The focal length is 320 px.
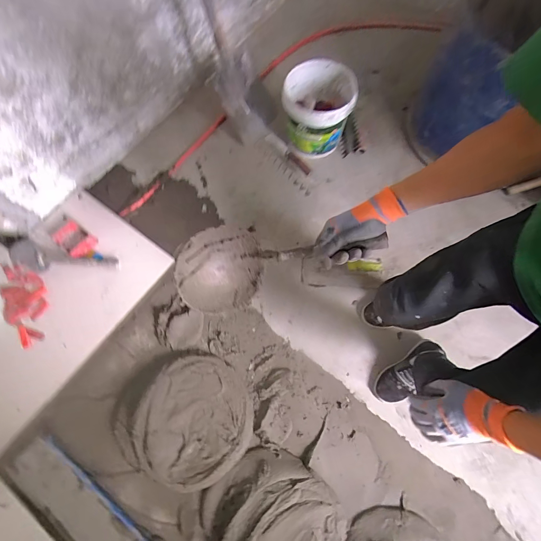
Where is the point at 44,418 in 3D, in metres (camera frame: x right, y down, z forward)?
(-0.669, 0.437, 0.941)

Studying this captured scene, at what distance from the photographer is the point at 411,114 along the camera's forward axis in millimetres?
1246

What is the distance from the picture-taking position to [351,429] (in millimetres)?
942

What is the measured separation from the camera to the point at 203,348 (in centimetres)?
103.3

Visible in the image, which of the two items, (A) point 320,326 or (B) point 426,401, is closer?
(B) point 426,401

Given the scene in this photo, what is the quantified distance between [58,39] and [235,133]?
1.963ft

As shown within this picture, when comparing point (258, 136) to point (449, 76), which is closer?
point (449, 76)

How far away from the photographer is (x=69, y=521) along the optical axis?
880mm

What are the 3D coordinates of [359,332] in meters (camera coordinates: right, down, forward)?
(0.288, 0.199, 1.027)

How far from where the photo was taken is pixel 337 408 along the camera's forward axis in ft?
3.16

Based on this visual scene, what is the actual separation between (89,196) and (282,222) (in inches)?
27.99

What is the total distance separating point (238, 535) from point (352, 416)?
1.405ft

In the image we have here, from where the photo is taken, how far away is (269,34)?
150.1 centimetres

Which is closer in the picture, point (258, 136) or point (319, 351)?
point (319, 351)

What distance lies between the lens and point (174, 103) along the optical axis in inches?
51.03

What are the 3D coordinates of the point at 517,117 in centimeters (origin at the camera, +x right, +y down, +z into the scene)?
(28.2, -17.4, 36.4)

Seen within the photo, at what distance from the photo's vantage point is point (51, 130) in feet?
3.22

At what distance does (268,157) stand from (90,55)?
2.078 feet

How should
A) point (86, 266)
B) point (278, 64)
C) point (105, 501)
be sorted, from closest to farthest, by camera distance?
point (105, 501) → point (86, 266) → point (278, 64)

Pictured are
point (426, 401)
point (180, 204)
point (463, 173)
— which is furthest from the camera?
point (180, 204)

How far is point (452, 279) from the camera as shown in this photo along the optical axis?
1.753 ft

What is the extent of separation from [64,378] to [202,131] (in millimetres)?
1119

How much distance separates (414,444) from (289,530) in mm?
416
